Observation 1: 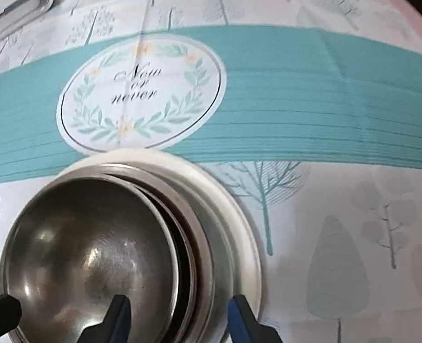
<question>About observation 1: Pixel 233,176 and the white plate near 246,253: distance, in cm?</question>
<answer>7.3 centimetres</answer>
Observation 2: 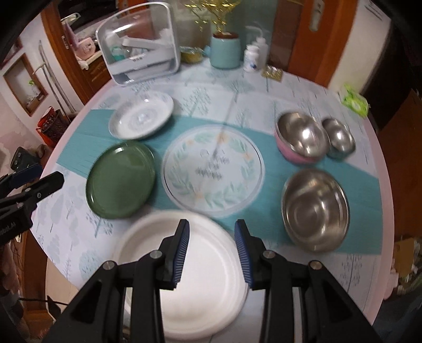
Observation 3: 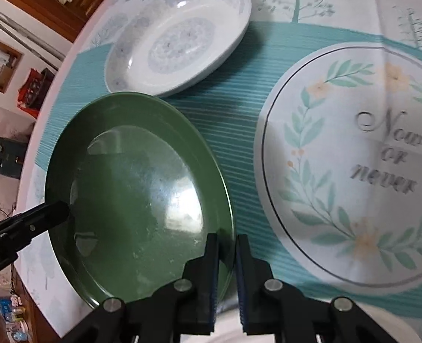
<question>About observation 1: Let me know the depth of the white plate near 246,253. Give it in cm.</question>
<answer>19.4 centimetres</answer>
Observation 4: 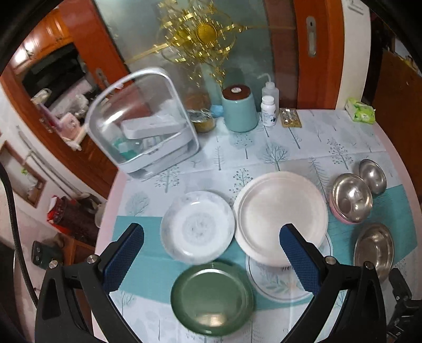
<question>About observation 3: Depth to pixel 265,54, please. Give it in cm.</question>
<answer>18.2 centimetres</answer>
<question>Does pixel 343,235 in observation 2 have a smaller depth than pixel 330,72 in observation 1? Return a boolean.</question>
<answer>True</answer>
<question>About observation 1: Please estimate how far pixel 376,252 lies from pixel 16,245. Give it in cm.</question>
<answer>27.5 centimetres</answer>
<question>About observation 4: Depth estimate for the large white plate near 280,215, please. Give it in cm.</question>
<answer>34.4 centimetres</answer>
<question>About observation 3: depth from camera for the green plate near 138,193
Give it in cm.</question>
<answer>15.6 centimetres</answer>
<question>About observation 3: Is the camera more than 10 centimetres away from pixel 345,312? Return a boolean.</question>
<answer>False</answer>
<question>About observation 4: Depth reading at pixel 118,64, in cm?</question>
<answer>39.0 centimetres</answer>
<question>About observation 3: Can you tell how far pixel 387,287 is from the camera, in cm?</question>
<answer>10.6 centimetres</answer>
